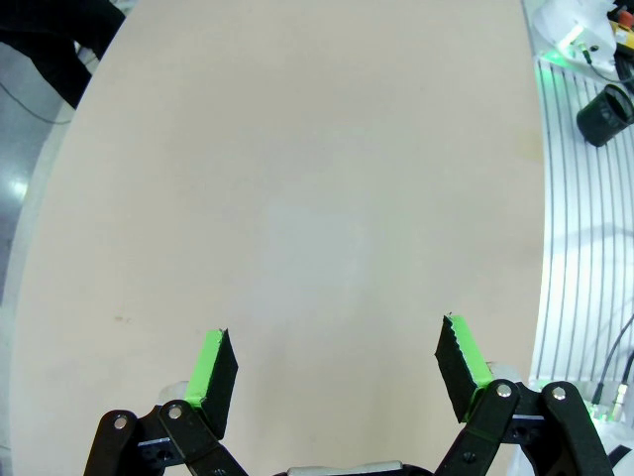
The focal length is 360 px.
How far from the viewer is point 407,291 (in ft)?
1.102

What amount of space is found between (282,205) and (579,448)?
0.325 metres

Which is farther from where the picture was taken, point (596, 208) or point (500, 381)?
point (596, 208)

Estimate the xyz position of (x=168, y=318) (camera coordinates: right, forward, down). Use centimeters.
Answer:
(-15.0, 33.8, 7.6)

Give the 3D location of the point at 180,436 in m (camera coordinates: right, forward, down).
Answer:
(-0.037, 0.082, 0.052)

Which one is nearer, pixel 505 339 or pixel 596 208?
pixel 505 339

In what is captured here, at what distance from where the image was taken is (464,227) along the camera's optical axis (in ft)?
1.138

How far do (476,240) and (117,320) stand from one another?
38.7 cm

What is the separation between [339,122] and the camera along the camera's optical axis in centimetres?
37.5

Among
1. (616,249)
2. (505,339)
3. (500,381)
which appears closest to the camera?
(500,381)

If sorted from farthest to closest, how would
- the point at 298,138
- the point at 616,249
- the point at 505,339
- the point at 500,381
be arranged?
the point at 616,249
the point at 298,138
the point at 505,339
the point at 500,381

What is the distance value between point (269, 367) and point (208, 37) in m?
0.414

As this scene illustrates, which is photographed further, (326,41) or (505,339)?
(326,41)

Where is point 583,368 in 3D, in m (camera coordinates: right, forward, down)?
(0.425, 0.435, 0.199)

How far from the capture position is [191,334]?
0.334 meters

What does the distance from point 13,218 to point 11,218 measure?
0.019 metres

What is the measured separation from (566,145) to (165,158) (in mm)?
639

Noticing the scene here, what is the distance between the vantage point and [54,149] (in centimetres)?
136.4

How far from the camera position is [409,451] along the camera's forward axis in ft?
0.992

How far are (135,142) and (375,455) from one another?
43.3 cm

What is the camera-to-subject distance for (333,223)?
35.2 centimetres

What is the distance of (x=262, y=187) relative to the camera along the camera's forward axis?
363 millimetres

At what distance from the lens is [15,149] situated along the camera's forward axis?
4.531ft
